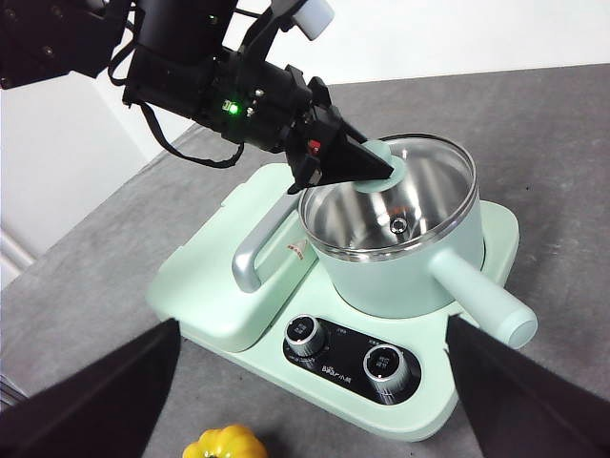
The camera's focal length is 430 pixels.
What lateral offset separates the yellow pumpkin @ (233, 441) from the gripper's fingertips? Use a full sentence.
Seen from the wrist camera, the yellow pumpkin @ (233, 441) is offset from the fingertips by 0.066 m to the left.
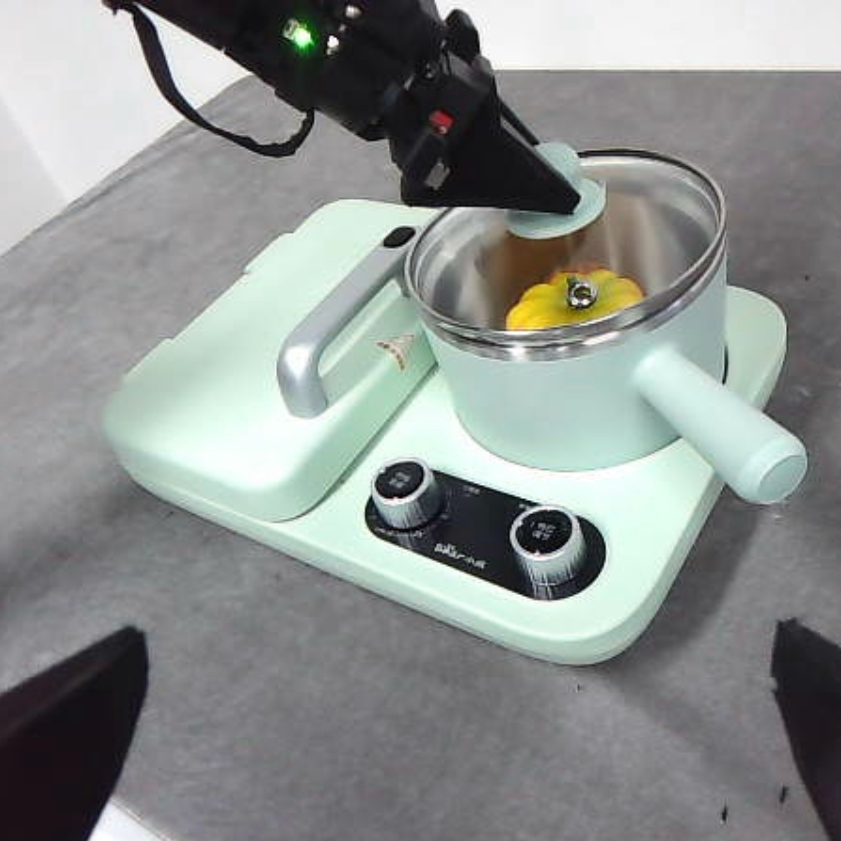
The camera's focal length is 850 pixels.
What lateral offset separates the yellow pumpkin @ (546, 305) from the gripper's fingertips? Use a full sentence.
Seen from the wrist camera, the yellow pumpkin @ (546, 305) is offset from the fingertips by 0.046 m to the right.
